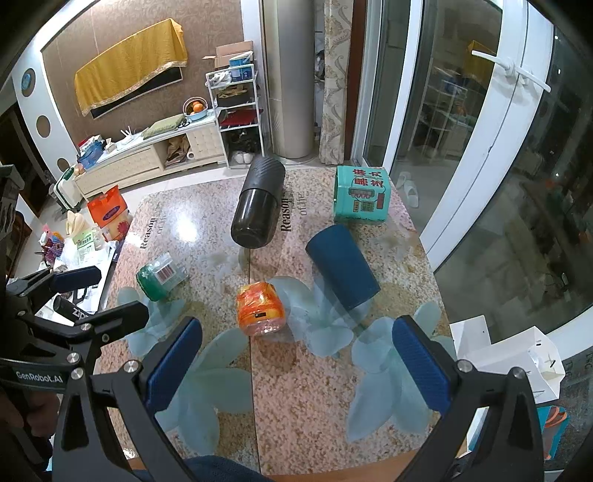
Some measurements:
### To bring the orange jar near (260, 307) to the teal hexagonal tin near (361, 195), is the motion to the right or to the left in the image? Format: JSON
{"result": "right"}

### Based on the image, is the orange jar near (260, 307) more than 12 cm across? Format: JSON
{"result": false}

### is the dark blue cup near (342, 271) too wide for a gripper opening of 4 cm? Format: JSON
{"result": true}

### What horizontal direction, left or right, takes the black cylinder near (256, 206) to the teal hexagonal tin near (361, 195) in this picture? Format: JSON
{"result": "right"}

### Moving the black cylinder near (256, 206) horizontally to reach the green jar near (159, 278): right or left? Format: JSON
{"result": "left"}

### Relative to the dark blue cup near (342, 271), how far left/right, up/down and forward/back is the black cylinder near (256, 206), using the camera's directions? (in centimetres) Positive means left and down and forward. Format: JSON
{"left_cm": 13.3, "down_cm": -10.4, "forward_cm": 5.6}

